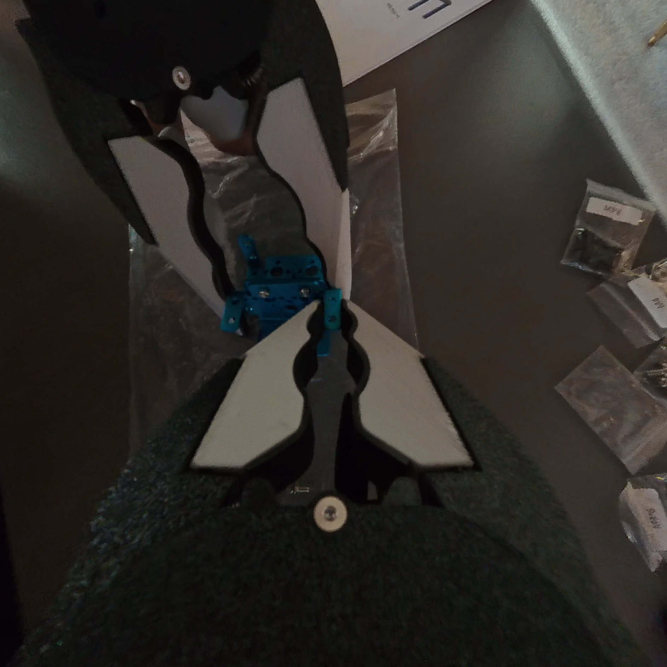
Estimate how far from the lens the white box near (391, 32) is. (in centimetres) The depth is 19.8 cm.
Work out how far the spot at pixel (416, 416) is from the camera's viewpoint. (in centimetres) The spot at pixel (416, 416) sits about 7.5 cm away.
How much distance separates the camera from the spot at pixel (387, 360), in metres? Maybe 0.094 m.
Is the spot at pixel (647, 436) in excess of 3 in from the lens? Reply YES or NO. YES
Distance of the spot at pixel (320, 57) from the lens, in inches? 3.8 in or so.
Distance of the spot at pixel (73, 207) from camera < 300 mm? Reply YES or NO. YES
